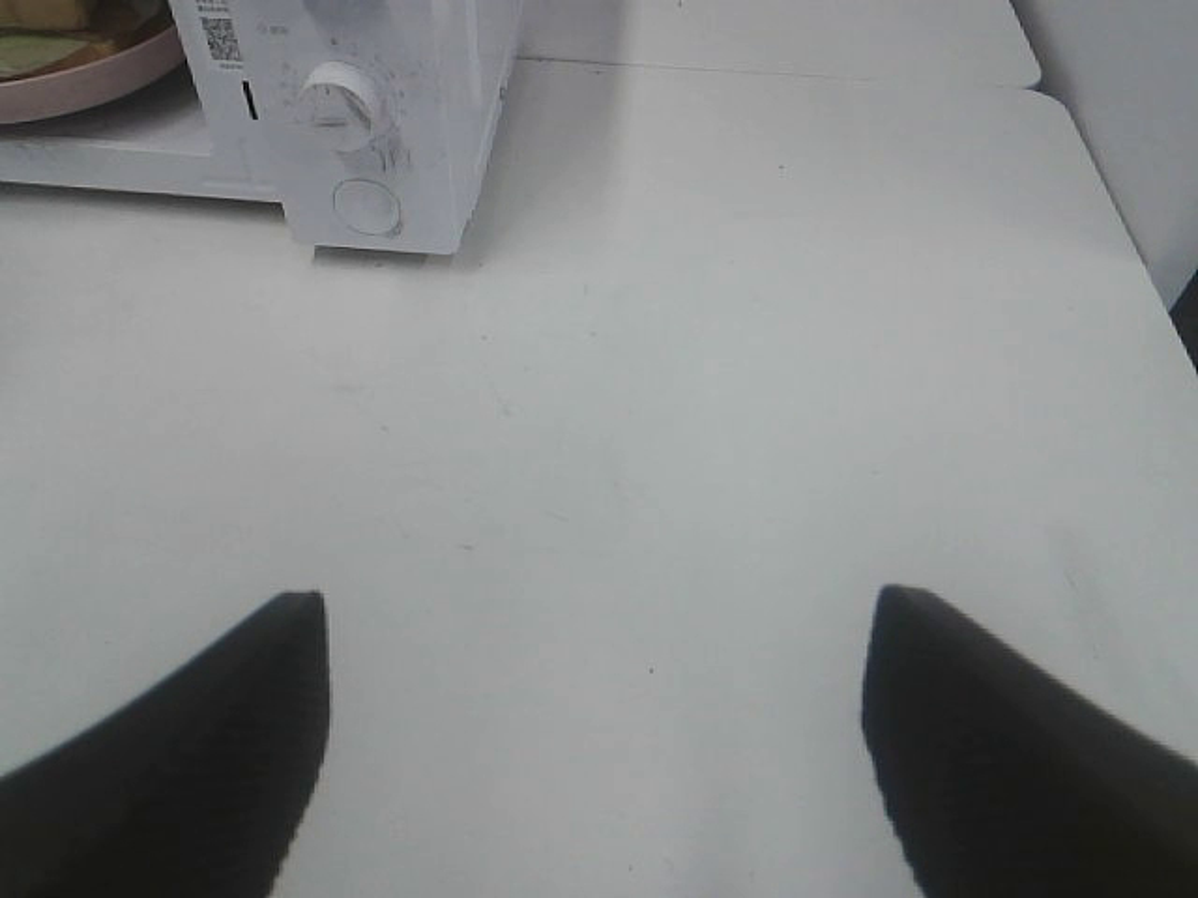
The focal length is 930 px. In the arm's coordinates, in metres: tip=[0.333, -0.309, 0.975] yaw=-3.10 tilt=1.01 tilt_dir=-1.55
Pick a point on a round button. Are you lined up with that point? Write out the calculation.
Round button: pixel (367, 206)
Where the gripper would land, going straight down: below the image
Gap right in the image: about -0.108 m
Gap up in the image: about 0.340 m
Image right, in the arm's axes = (cos(yaw), sin(yaw)) = (cos(-3.10), sin(-3.10)) = (-0.999, -0.042)
Image up, in the arm's axes = (-sin(yaw), cos(yaw)) = (0.042, -0.999)
Move = gap right * image right + gap up * image up = -0.108 * (-0.999, -0.042) + 0.340 * (0.042, -0.999) = (0.122, -0.335) m
Target = tip + move = (0.333, -0.309) + (0.122, -0.335) = (0.455, -0.644) m
Length of the move = sqrt(0.122^2 + (-0.335)^2) = 0.357 m
Lined up (within 0.02 m)? 0.357 >= 0.02, so no
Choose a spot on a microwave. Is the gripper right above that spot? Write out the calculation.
Microwave: pixel (339, 111)
Where the gripper would land, going straight down: below the image
Gap right in the image: about -0.109 m
Gap up in the image: about 0.329 m
Image right, in the arm's axes = (cos(yaw), sin(yaw)) = (cos(-3.10), sin(-3.10)) = (-0.999, -0.042)
Image up, in the arm's axes = (-sin(yaw), cos(yaw)) = (0.042, -0.999)
Move = gap right * image right + gap up * image up = -0.109 * (-0.999, -0.042) + 0.329 * (0.042, -0.999) = (0.123, -0.324) m
Target = tip + move = (0.333, -0.309) + (0.123, -0.324) = (0.456, -0.633) m
Length of the move = sqrt(0.123^2 + (-0.324)^2) = 0.347 m
Lined up (within 0.02 m)? 0.347 >= 0.02, so no
